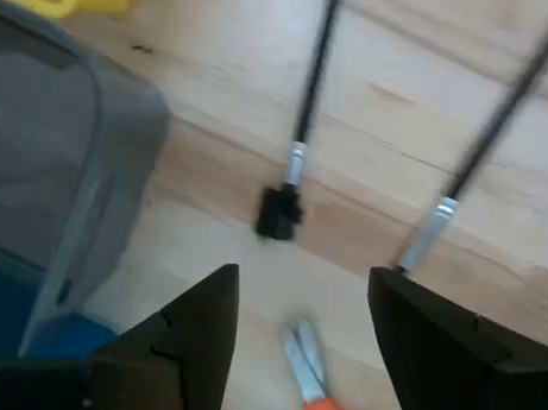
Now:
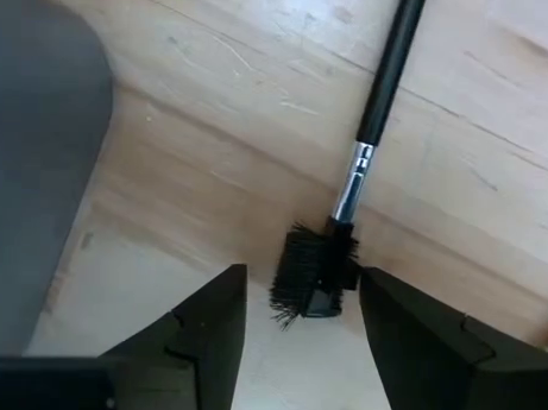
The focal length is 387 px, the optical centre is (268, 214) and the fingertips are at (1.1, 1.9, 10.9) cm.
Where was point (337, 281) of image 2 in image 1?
[290, 219]
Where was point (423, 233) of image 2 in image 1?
[337, 189]
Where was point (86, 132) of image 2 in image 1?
[152, 142]
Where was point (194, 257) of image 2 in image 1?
[210, 210]
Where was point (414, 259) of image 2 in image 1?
[332, 204]
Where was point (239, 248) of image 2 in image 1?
[235, 203]
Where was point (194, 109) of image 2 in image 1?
[209, 127]
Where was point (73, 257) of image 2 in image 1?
[140, 216]
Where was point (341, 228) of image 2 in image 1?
[290, 188]
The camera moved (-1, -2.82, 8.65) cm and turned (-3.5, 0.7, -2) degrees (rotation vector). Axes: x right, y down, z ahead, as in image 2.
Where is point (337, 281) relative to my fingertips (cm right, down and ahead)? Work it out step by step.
In image 1: (290, 219)
Lens distortion: small
With the camera's turn undone = (290, 219) rotated by (3.5, -0.7, 2) degrees = (286, 196)
Parallax in y = 196 - 281 = -85 px
Pixels from centre = 196 - 214 = -18 px
Depth = (focal length * move down - pixels from centre * move ahead) / parallax = (387 * (-2.82) - (-18) * 8.65) / (-85) = (-1091.34 - (-155.7)) / (-85) = -935.64 / (-85) = 11.0 cm
Right of the camera = (x - centre x) * depth / focal length = (337 - 268) * 11.0 / 387 = 2.0 cm
Down from the camera = (y - centre y) * depth / focal length = (281 - 214) * 11.0 / 387 = 1.9 cm
Offset = (right, down, depth) - fingertips = (2.0, 1.9, 11.0) - (1.1, 1.9, 10.9) = (0.9, 0.0, 0.1) cm
If I closed now, would that point be between the fingertips? yes
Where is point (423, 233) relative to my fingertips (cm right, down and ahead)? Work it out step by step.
In image 1: (337, 189)
Lens distortion: small
With the camera's turn undone = (337, 189) rotated by (3.5, -0.7, 2) degrees = (334, 168)
Parallax in x = 334 - 423 = -89 px
Pixels from centre = 334 - 268 = 66 px
Depth = (focal length * move right - pixels from centre * move ahead) / parallax = (387 * (-1) - 66 * 8.65) / (-89) = (-387 - 570.9) / (-89) = -957.9 / (-89) = 10.8 cm
Right of the camera = (x - centre x) * depth / focal length = (423 - 268) * 10.8 / 387 = 4.3 cm
Down from the camera = (y - centre y) * depth / focal length = (233 - 214) * 10.8 / 387 = 0.5 cm
Offset = (right, down, depth) - fingertips = (4.3, 0.5, 10.8) - (1.1, 1.9, 10.9) = (3.2, -1.4, -0.1) cm
If I closed now, would that point be between the fingertips? maybe
